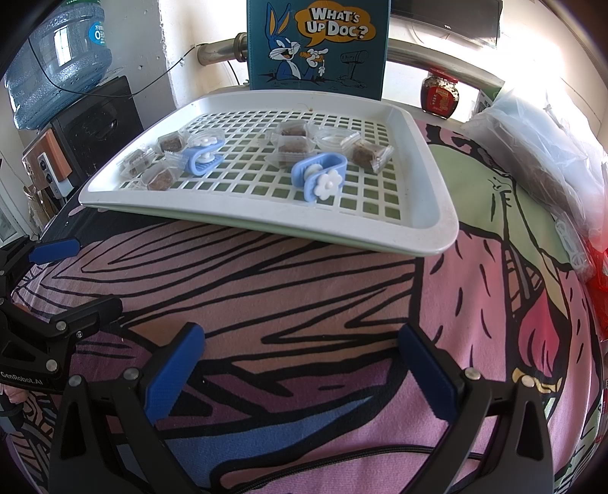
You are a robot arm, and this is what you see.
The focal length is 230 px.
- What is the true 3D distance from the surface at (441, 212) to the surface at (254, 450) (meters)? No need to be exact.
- About 0.16 meters.
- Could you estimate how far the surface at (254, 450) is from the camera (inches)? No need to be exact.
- Its depth is about 3 inches.
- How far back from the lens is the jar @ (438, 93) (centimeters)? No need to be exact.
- The camera is 31 centimeters from the jar @ (438, 93).
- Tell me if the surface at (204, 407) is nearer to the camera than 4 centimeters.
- No
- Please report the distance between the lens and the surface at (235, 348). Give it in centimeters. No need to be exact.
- Roughly 11 centimeters.
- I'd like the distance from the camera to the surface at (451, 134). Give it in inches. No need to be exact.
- 11 inches, roughly.
